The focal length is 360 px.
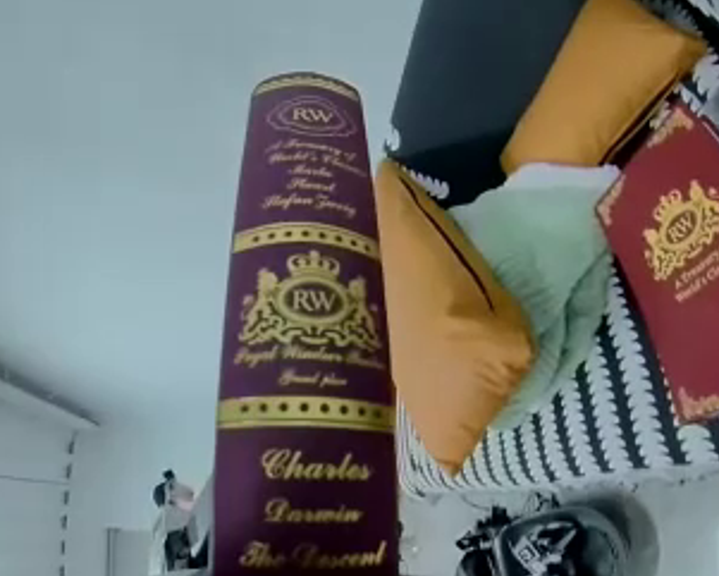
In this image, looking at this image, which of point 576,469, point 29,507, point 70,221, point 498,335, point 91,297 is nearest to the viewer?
point 498,335

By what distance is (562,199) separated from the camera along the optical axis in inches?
18.84

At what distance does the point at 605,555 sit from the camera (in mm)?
694

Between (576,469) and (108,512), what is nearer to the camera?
(576,469)

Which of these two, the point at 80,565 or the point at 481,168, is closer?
the point at 481,168

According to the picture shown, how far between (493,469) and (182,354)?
1623 millimetres

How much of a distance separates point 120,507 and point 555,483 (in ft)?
11.99

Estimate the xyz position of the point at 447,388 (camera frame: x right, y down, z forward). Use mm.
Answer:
(138, 148, 536)

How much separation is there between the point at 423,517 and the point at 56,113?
2.42 m

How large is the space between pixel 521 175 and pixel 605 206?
0.526ft

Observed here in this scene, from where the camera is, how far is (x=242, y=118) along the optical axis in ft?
2.46

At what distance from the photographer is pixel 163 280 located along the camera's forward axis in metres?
1.22

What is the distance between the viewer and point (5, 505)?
155.6 cm

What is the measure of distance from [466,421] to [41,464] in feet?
11.43

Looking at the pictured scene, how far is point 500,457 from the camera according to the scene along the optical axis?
2.358 feet

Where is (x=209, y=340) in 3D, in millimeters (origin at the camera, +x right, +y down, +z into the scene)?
(-728, 229, 1654)

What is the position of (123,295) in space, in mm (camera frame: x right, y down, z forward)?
(-913, -20, 1263)

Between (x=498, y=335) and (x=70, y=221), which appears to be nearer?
(x=498, y=335)

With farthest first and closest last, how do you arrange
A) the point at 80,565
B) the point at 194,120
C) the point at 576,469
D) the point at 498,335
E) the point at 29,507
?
the point at 80,565, the point at 29,507, the point at 194,120, the point at 576,469, the point at 498,335

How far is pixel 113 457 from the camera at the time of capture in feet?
8.96

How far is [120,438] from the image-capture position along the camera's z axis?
2.84m

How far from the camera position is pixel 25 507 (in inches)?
69.22

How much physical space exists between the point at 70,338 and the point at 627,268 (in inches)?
81.56
